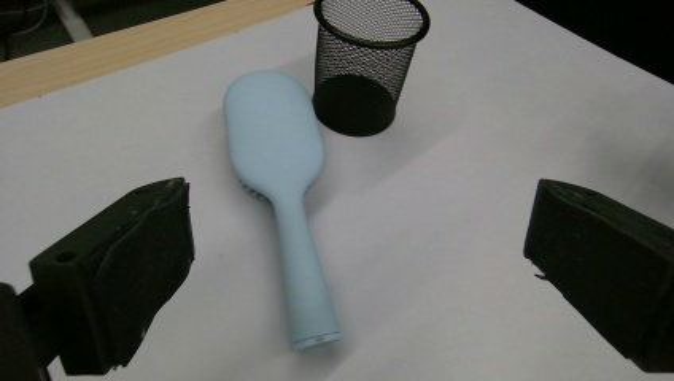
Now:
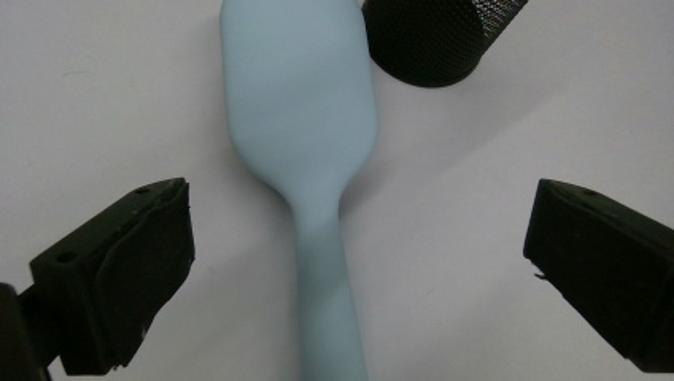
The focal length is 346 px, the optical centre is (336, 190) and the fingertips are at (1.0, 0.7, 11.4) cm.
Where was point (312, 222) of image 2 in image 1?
[285, 210]
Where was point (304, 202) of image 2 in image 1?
[279, 198]
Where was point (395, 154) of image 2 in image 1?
[343, 178]
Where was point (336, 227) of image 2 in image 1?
[303, 214]
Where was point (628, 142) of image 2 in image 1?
[508, 156]
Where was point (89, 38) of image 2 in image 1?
[139, 125]
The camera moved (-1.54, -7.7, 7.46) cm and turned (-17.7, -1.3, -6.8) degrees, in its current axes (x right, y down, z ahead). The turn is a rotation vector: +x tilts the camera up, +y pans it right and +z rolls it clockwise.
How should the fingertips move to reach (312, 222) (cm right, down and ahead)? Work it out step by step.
In image 1: (285, 210)
Lens distortion: small
With the camera's turn undone = (285, 210) rotated by (17.7, 1.3, 6.8) degrees = (296, 96)
Disparity in y = 96 - 222 = -126 px
Pixels from centre = 96 - 190 = -94 px
Depth = (focal length * move down - pixels from centre * move ahead) / disparity = (346 * (-7.7) - (-94) * 7.46) / (-126) = (-2664.2 - (-701.24)) / (-126) = -1962.96 / (-126) = 15.6 cm
Right of the camera = (x - centre x) * depth / focal length = (312 - 336) * 15.6 / 346 = -1.1 cm
Down from the camera = (y - centre y) * depth / focal length = (222 - 190) * 15.6 / 346 = 1.4 cm
Offset = (right, down, depth) - fingertips = (-1.1, 1.4, 15.6) - (1.0, 0.7, 11.4) = (-2.1, 0.7, 4.2) cm
Would the fingertips close on that exact spot? no
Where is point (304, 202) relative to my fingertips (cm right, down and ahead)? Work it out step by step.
In image 1: (279, 198)
Lens distortion: small
With the camera's turn undone = (279, 198) rotated by (17.7, 1.3, 6.8) degrees = (291, 82)
Disparity in y = 82 - 202 = -120 px
Pixels from centre = 82 - 190 = -108 px
Depth = (focal length * move down - pixels from centre * move ahead) / disparity = (346 * (-7.7) - (-108) * 7.46) / (-120) = (-2664.2 - (-805.68)) / (-120) = -1858.52 / (-120) = 15.5 cm
Right of the camera = (x - centre x) * depth / focal length = (304 - 336) * 15.5 / 346 = -1.4 cm
Down from the camera = (y - centre y) * depth / focal length = (202 - 190) * 15.5 / 346 = 0.5 cm
Offset = (right, down, depth) - fingertips = (-1.4, 0.5, 15.5) - (1.0, 0.7, 11.4) = (-2.4, -0.2, 4.1) cm
Would the fingertips close on that exact spot? no
